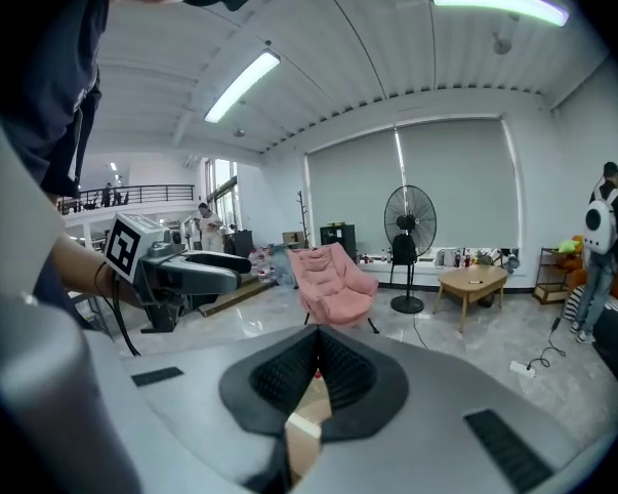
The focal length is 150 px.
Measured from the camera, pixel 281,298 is 2.51 m away.
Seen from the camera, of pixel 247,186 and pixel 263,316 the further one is pixel 247,186.
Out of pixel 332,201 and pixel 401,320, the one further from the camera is pixel 332,201.
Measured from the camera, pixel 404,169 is 2.07 m away.
